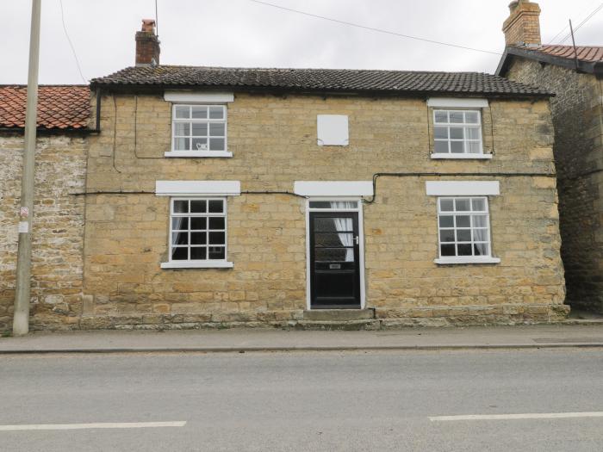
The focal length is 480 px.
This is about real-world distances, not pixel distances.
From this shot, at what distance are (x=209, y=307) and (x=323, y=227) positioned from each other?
10.7 ft

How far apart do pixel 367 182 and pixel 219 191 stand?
3.54 meters

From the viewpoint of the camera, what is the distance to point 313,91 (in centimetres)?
1180

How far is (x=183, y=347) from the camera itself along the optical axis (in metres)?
8.76

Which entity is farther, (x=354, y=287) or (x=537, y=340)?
(x=354, y=287)

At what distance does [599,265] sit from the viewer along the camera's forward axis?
12.4m

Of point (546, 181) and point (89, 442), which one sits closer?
point (89, 442)

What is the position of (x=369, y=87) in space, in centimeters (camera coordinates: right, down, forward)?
(167, -343, 1188)

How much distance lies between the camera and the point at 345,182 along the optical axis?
37.9 feet

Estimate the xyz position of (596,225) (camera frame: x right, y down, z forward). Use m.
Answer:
(7.66, -0.02, 12.48)

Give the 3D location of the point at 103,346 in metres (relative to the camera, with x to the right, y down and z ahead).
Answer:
(-3.62, 2.21, 8.81)

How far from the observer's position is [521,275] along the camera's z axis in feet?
38.1

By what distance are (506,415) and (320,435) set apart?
193cm

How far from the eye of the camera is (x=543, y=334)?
396 inches

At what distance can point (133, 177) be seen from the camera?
11219mm

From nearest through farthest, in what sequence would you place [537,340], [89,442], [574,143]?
[89,442], [537,340], [574,143]

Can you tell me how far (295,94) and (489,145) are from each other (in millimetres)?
4989

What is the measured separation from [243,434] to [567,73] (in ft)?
45.2

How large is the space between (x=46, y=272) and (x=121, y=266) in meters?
1.63

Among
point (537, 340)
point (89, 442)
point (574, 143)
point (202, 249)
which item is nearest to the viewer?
point (89, 442)

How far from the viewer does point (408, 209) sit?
38.1 feet

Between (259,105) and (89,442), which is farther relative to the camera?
(259,105)

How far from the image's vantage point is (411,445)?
13.1 feet
